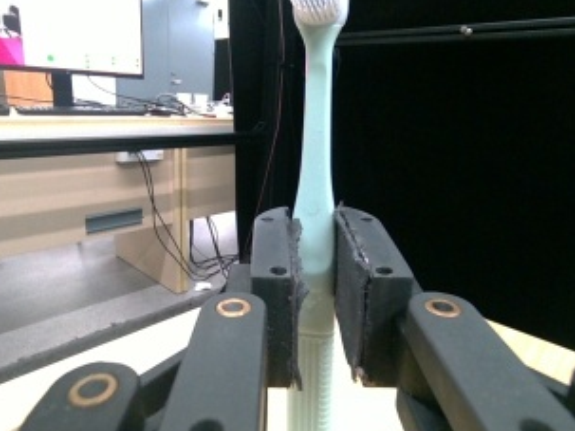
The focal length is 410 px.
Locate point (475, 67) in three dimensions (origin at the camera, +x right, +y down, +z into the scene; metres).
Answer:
(0.471, -0.372, 1.053)

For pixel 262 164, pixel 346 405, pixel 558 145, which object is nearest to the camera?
pixel 346 405

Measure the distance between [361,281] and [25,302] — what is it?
189.1 centimetres

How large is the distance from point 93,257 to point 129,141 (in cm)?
118.9

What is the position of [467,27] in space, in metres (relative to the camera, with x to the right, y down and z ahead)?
(0.449, -0.469, 1.046)

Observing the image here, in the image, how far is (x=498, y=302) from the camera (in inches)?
43.28

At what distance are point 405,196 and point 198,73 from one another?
2931 millimetres

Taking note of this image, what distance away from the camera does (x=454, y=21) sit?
107.1 cm

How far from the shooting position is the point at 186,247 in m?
1.75

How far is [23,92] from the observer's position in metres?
1.61

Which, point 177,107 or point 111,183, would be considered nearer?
point 111,183

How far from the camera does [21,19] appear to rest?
1.41 meters

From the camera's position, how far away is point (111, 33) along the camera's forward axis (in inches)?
63.35

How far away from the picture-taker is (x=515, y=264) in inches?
41.53

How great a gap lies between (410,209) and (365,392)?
37.25 inches

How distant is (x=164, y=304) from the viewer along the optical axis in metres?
1.67

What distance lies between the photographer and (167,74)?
11.367 feet

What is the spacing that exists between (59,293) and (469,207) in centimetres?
160.2

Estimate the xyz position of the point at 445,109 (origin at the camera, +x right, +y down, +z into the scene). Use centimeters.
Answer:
(42.1, -28.5, 112.1)

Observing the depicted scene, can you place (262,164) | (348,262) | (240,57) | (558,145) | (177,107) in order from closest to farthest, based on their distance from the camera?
(348,262), (558,145), (240,57), (262,164), (177,107)

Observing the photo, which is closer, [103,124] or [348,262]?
[348,262]

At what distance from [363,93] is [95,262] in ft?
4.98

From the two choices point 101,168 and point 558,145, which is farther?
point 101,168
